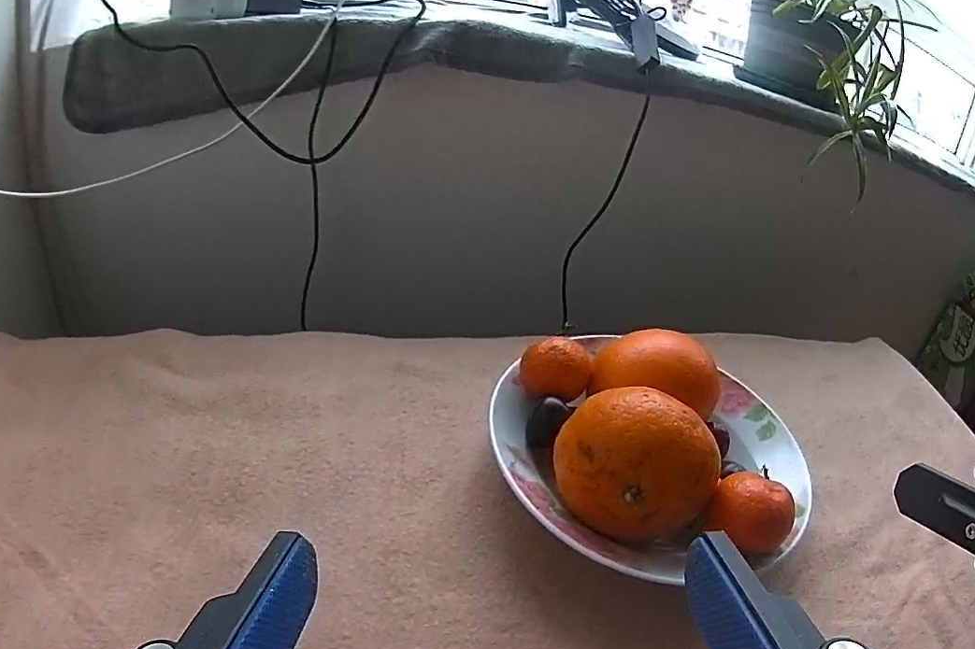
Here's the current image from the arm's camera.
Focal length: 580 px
**Tell me if the large orange at (634, 458) would slide into a 4.9 in opening without touching the sides.
(1) No
(2) Yes**
(2) Yes

**How much is the distance from the floral white plate at (758, 436) to the potted plant at (826, 45)?
(1) 26 in
(2) 19 in
(3) 37 in
(4) 52 in**
(2) 19 in

**Give me the range from the camera to the floral white plate at (758, 436).
(1) 21 in
(2) 12 in**
(2) 12 in

